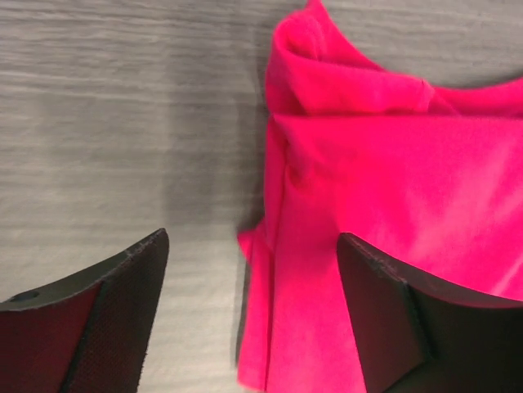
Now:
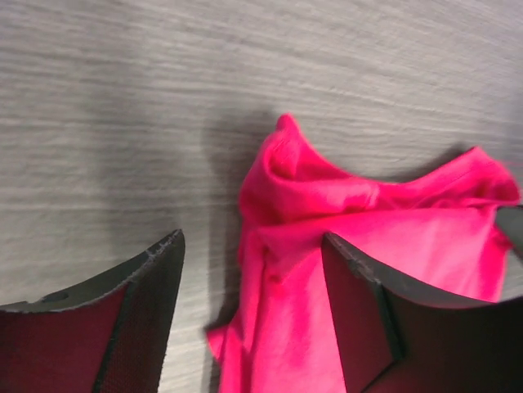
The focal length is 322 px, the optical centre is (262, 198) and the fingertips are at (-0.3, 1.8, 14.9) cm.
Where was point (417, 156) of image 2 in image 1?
[501, 61]
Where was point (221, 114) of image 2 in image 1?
[247, 7]
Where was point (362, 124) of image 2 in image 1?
[420, 18]
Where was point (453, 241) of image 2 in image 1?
out of view
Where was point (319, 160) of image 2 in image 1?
[354, 52]
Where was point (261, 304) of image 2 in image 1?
[282, 203]
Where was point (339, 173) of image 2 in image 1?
[381, 69]
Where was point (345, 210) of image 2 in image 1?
[386, 110]
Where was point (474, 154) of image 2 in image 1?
out of view
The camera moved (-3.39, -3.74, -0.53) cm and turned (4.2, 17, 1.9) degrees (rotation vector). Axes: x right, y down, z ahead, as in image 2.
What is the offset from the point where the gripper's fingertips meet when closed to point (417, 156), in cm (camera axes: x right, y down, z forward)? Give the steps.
Match in image 1: (501, 61)
Lens distortion: small
Without the rotation = (501, 61) rotated by (-4.2, -17, -1.9) degrees = (369, 101)
Shift in y = 101 − 156 = -55 px
Pixels from centre = 101 − 198 = -97 px
Depth = (focal length × move down − pixels from centre × move ahead) / shift = (322 × (-3.74) − (-97) × (-0.53)) / (-55) = (-1204.28 − 51.41) / (-55) = -1255.69 / (-55) = 22.8 cm
Right of the camera ≈ 11.1 cm
Down from the camera ≈ -2.9 cm
From the fingertips = (right, down, depth) − fingertips = (11.1, -2.9, 22.8) − (-0.3, 1.8, 14.9) = (11.4, -4.7, 7.9) cm
Between the fingers? no
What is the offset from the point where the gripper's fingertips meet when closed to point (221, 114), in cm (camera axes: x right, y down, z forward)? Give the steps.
Match in image 1: (247, 7)
Lens distortion: small
Without the rotation = (247, 7) rotated by (-4.2, -17, -1.9) degrees = (143, 29)
Shift in y = 29 − 114 = -85 px
Pixels from centre = 29 − 198 = -169 px
Depth = (focal length × move down − pixels from centre × move ahead) / shift = (322 × (-3.74) − (-169) × (-0.53)) / (-85) = (-1204.28 − 89.57) / (-85) = -1293.85 / (-85) = 15.2 cm
Right of the camera = (x − centre x) × depth / focal length = (221 − 262) × 15.2 / 322 = -1.9 cm
Down from the camera = (y − centre y) × depth / focal length = (114 − 198) × 15.2 / 322 = -4.0 cm
From the fingertips = (right, down, depth) − fingertips = (-1.9, -4.0, 15.2) − (-0.3, 1.8, 14.9) = (-1.6, -5.8, 0.3) cm
Between the fingers? no
